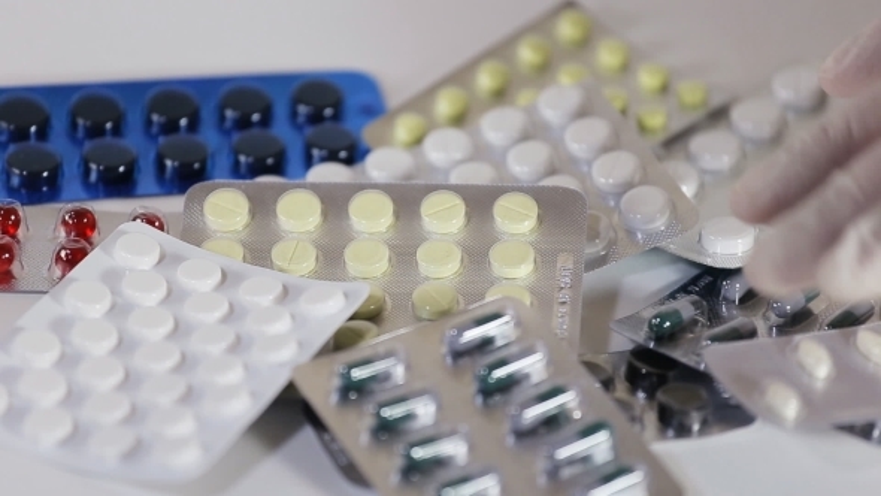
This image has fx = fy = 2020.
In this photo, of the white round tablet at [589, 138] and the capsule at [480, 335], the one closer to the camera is the capsule.
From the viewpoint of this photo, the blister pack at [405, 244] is 43.5 cm away.
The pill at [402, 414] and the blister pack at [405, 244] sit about 5.6 cm from each other.
